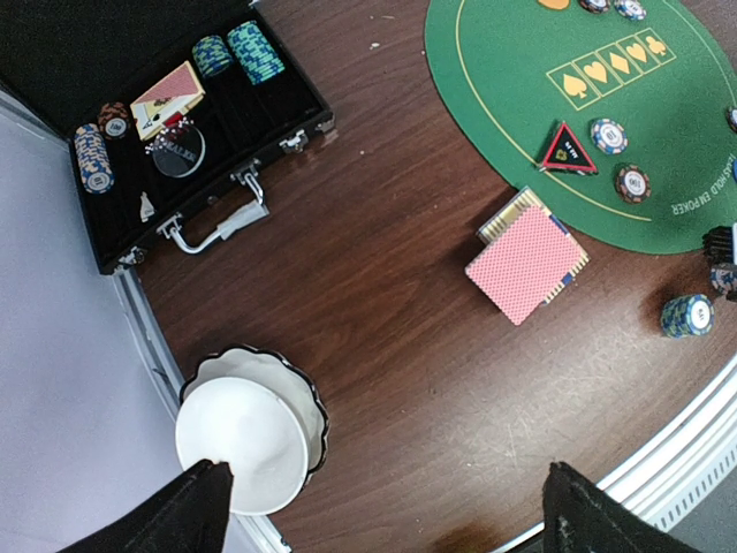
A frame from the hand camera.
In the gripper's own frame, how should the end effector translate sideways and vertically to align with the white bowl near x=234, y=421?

11.8 cm to the left / 12.7 cm down

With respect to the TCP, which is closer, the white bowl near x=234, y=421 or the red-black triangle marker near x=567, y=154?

the white bowl

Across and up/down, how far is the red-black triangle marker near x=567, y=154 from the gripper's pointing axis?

18.4 cm to the right / 6.8 cm up

